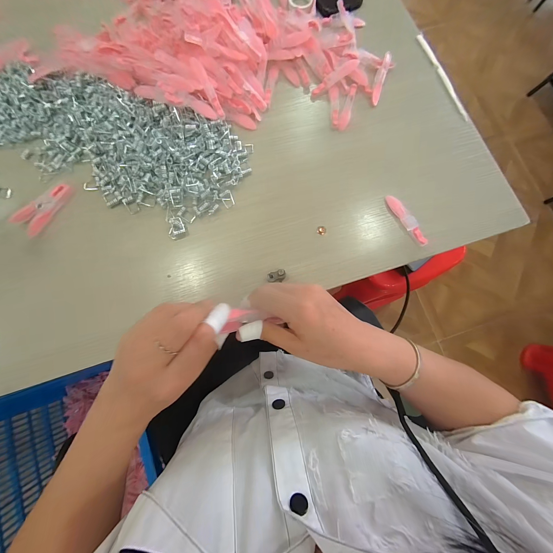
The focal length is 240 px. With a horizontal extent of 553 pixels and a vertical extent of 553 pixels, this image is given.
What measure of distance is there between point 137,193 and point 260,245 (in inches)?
6.88

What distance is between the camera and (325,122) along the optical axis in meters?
0.34

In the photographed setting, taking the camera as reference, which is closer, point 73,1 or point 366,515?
point 366,515

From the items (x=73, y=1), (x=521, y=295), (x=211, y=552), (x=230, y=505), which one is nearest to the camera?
(x=211, y=552)

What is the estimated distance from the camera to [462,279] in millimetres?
1024

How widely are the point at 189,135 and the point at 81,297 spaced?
2.976ft

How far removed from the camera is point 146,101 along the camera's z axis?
315 mm

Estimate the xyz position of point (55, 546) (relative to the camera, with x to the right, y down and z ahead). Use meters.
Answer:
(-0.192, 0.233, 0.205)

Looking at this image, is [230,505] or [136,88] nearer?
[230,505]

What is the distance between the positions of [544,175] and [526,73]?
0.58 metres

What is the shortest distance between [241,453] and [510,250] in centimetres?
138.5

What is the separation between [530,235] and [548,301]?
29.4 cm

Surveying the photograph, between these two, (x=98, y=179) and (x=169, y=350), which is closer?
(x=169, y=350)

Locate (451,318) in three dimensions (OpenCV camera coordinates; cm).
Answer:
(74.1, 17.8, 100.2)

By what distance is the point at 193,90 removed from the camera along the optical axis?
307mm

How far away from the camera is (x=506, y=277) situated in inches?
40.32

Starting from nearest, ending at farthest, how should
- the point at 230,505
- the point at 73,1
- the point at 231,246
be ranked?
the point at 230,505 → the point at 231,246 → the point at 73,1

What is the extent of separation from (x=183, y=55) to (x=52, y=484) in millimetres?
500

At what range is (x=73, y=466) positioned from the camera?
21.4 cm

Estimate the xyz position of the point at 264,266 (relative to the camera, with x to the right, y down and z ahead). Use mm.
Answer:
(-16, -13, 297)

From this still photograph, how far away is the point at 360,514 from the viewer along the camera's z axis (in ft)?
0.57

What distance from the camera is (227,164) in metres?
0.31

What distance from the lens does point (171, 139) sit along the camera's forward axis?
31.0 cm
